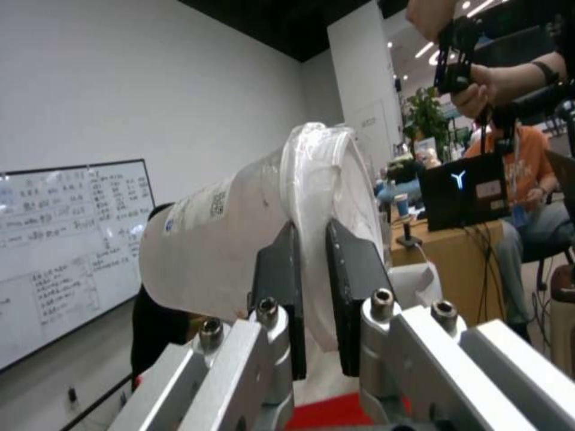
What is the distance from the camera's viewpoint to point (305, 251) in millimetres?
124

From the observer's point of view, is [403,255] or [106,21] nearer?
[403,255]

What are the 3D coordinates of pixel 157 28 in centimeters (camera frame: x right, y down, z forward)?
(-138.5, -154.9, 313.9)

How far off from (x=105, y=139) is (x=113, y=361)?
55.33 inches

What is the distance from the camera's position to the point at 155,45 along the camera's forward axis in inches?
121.12

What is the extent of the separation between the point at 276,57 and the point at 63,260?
14.798 feet

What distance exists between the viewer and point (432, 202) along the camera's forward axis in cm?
146.8

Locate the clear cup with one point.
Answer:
(227, 240)

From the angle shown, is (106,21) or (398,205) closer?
(398,205)

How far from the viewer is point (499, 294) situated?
135.5cm

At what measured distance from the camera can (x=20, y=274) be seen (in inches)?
70.75

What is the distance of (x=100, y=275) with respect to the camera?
2.22 meters

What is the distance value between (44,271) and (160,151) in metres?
1.32

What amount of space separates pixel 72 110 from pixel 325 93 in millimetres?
4658

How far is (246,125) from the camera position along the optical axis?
4.30 metres

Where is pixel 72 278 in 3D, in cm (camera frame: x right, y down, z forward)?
(-150.6, 31.5, 204.3)

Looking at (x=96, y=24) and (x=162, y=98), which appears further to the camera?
(x=162, y=98)

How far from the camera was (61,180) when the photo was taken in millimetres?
2069
